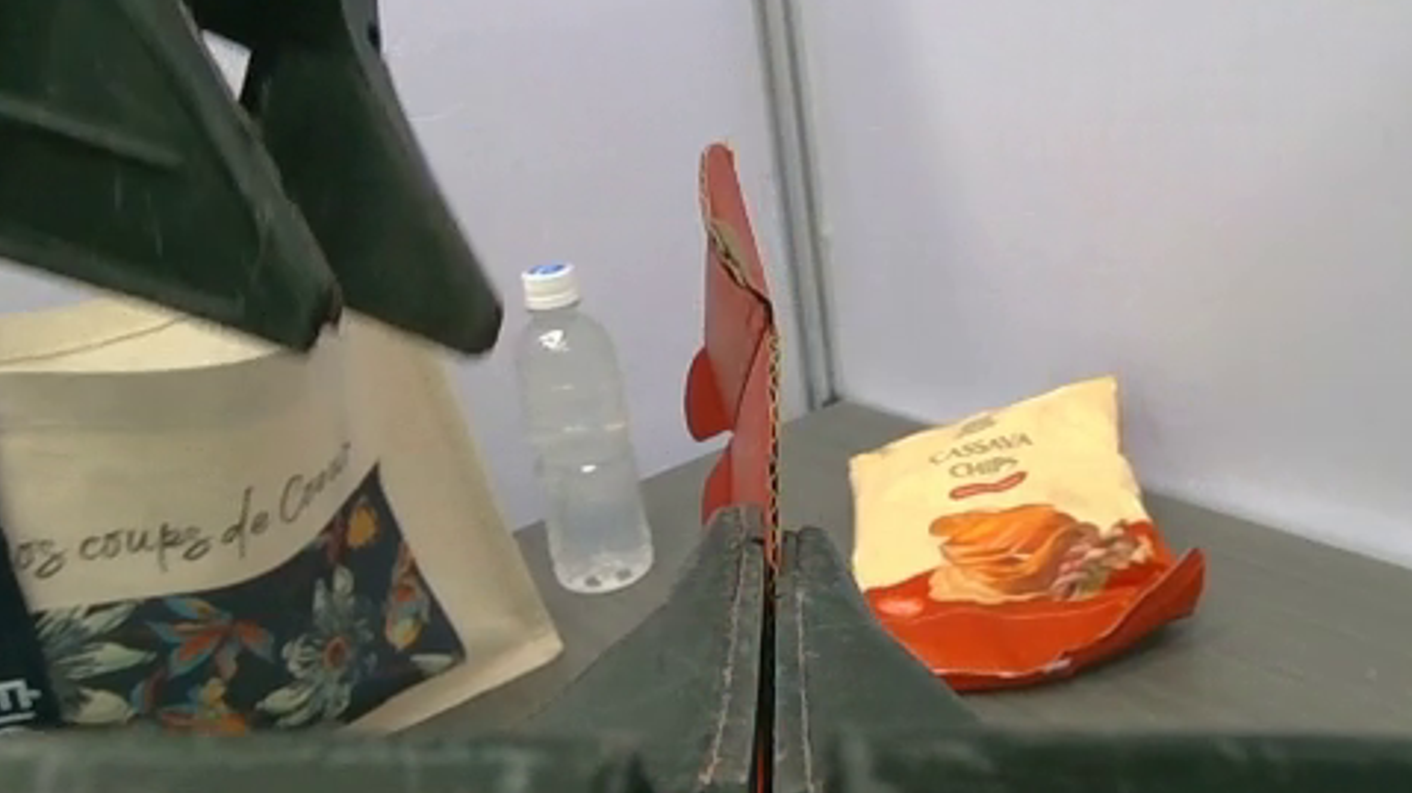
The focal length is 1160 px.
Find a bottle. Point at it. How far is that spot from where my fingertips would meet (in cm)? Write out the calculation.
Where the fingertips would meet: at (770, 545), depth ≈ 14.9 cm
Bottle: at (567, 361), depth ≈ 69.0 cm
Ahead = object depth - fingertip depth = 69.0 - 14.9 = 54.1 cm
Right of the fingertips ≈ -13.1 cm
Down from the fingertips ≈ -4.5 cm
Distance = √(ahead² + right² + down²) = √(54.1² + (-13.1)² + (-4.5)²) = 55.8 cm
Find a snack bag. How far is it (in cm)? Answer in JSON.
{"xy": [1012, 555], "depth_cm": 67.0}
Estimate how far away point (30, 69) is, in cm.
19.1
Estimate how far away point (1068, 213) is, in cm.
79.5
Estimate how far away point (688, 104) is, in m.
0.937
